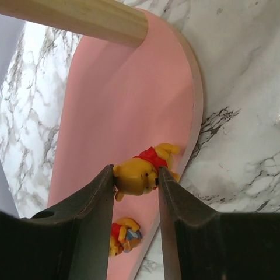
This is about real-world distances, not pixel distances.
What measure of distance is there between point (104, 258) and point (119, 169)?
0.052 meters

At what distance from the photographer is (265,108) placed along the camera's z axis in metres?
0.167

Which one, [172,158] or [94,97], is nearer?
[172,158]

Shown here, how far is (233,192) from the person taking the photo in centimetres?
19.1

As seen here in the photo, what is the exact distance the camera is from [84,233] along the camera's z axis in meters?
0.072

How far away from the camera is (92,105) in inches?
10.16

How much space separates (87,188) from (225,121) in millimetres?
133

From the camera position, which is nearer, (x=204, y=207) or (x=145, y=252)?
(x=204, y=207)

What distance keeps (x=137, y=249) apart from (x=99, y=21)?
0.707 feet

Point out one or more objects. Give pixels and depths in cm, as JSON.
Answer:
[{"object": "bottom board", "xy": [116, 99], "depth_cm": 23.1}, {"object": "pale wooden post", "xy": [75, 17], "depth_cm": 14.9}, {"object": "red shirt", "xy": [149, 156], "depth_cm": 15.2}]

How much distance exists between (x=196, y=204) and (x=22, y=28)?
1.505 ft

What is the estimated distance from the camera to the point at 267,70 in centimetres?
16.3

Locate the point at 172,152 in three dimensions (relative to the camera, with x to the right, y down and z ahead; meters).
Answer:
(0.024, 0.009, 0.165)

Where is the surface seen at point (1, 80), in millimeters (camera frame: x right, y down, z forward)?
(-302, -130, 506)

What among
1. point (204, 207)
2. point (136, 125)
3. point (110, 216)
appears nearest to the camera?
point (204, 207)

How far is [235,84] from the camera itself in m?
0.180

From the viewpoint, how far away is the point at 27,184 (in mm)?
487

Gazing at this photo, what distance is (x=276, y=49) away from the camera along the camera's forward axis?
15.8cm
